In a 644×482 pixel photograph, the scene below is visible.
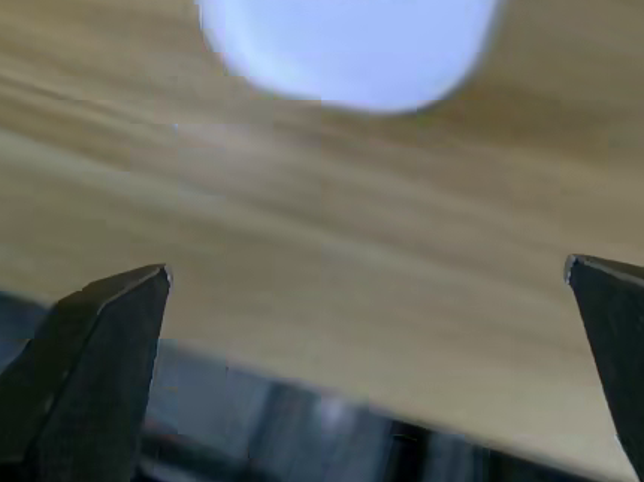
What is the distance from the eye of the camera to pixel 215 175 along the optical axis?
0.161 meters

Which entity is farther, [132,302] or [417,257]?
[417,257]

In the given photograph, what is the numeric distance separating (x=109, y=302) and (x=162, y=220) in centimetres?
9.5

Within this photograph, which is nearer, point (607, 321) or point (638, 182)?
point (607, 321)

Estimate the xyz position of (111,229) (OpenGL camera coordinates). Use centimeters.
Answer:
(-6.3, 0.3, -17.4)

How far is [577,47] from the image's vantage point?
0.395ft

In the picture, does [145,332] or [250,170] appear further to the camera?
[250,170]

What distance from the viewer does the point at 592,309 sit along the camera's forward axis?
97mm

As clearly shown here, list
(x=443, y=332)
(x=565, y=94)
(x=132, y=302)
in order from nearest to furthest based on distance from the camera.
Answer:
(x=132, y=302) < (x=565, y=94) < (x=443, y=332)

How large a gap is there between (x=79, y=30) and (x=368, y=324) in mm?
113

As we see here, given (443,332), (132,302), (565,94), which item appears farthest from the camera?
(443,332)

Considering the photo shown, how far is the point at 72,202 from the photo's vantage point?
0.172m

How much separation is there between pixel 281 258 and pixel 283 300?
14 millimetres

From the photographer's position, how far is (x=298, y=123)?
0.148 metres

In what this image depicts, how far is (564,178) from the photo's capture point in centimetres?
14.1

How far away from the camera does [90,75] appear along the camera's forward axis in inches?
5.99

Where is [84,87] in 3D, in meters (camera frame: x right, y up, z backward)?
(-0.064, 0.041, -0.154)

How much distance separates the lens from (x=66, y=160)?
16.6cm

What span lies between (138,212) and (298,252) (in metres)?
0.049

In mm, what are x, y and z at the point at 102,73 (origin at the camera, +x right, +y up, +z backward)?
(-58, 44, -151)

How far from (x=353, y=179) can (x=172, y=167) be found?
5.1cm

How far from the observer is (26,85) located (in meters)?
0.157

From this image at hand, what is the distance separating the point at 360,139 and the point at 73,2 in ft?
0.262
